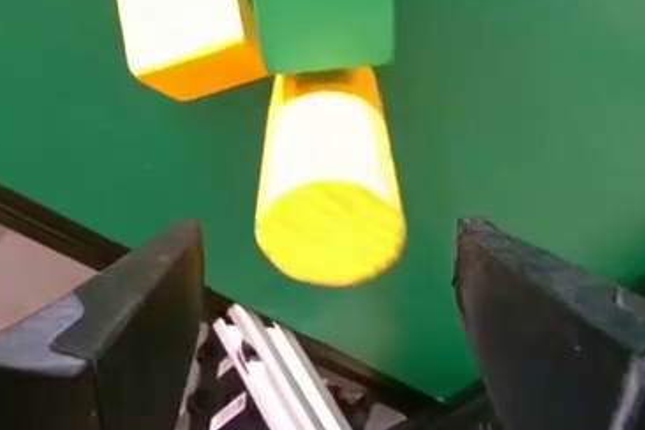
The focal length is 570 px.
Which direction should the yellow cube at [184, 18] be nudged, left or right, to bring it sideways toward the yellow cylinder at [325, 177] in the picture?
right

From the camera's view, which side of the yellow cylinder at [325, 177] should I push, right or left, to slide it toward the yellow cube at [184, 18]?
right

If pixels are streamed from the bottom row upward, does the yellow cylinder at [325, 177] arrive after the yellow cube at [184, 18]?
no

